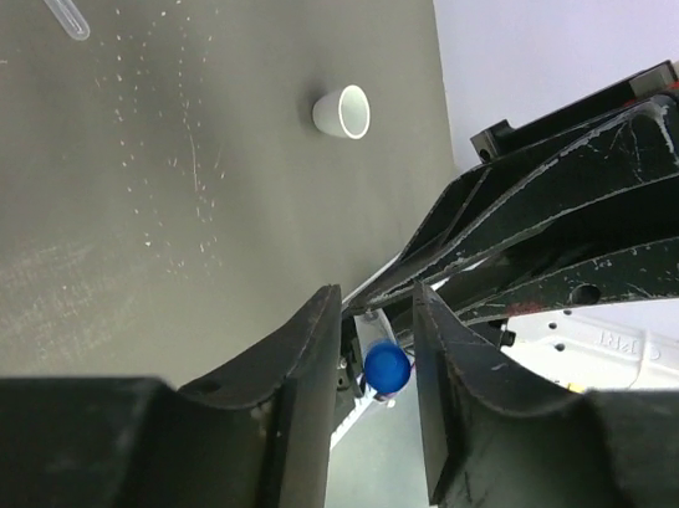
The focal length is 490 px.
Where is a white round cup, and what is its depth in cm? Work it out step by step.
Position in the image: (342, 112)
Edge pixels: (317, 126), (368, 106)
Span in the image = sqrt((368 - 317)^2 + (126 - 106)^2) = 55 px
True span: about 5.0 cm
Depth = focal length * true span / span in the image = 490 * 5.0 / 55 = 44.5 cm
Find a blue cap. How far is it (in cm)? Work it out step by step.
Position in the image: (386, 369)
Edge pixels: (369, 350), (403, 384)
Span in the image = sqrt((403 - 369)^2 + (384 - 350)^2) = 48 px
True span: about 1.3 cm
Depth = focal length * true span / span in the image = 490 * 1.3 / 48 = 13.3 cm
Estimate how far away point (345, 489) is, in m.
0.50
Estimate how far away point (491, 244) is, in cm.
16.5
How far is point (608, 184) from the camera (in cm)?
14.5
